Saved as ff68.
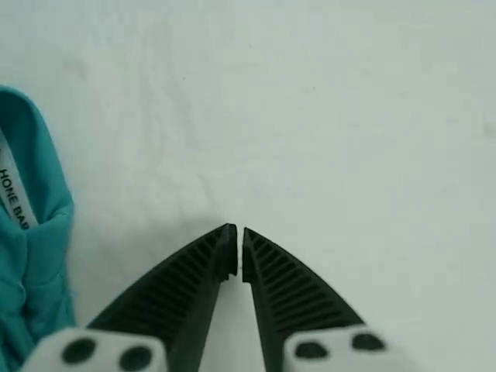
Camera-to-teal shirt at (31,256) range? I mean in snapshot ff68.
about 120mm
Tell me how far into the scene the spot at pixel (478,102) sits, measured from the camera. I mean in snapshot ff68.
about 151mm
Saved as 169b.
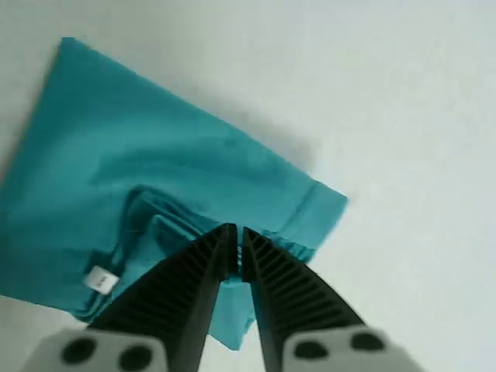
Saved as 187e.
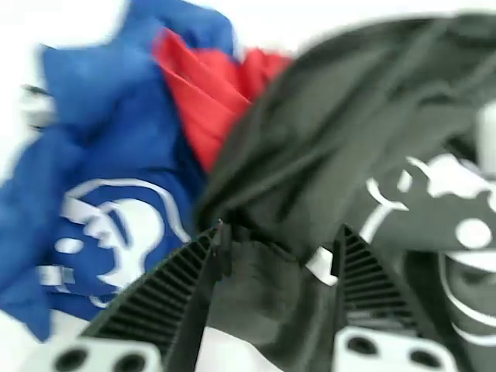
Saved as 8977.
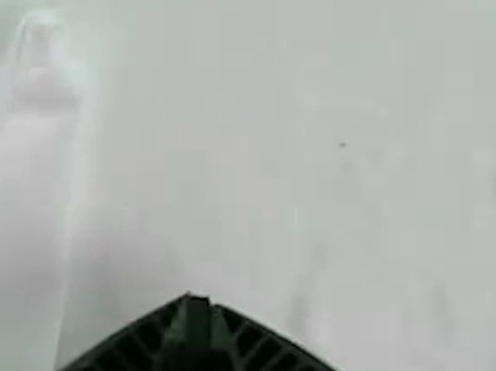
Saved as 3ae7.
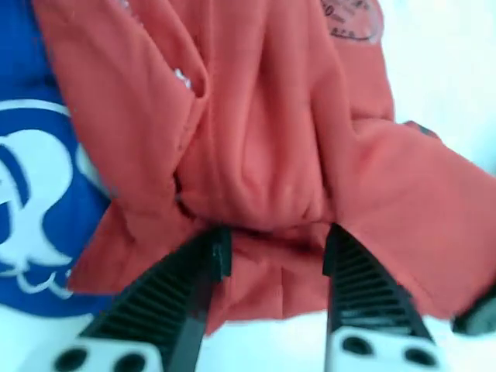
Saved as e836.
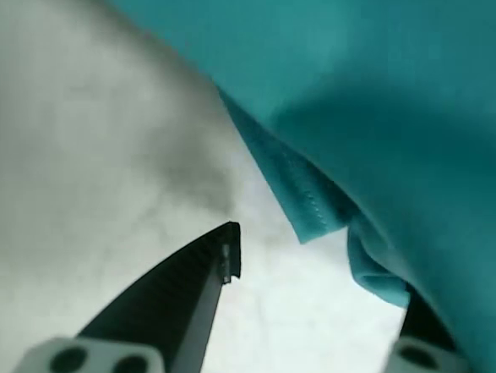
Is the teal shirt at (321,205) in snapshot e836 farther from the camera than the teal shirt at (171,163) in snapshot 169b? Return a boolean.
false
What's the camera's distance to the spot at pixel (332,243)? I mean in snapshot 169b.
about 227mm
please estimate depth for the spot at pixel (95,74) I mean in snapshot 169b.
about 189mm
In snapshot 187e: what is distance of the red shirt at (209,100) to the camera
about 188mm
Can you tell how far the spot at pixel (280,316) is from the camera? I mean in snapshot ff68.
about 86mm
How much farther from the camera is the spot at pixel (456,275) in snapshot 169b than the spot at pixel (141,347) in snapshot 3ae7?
165mm
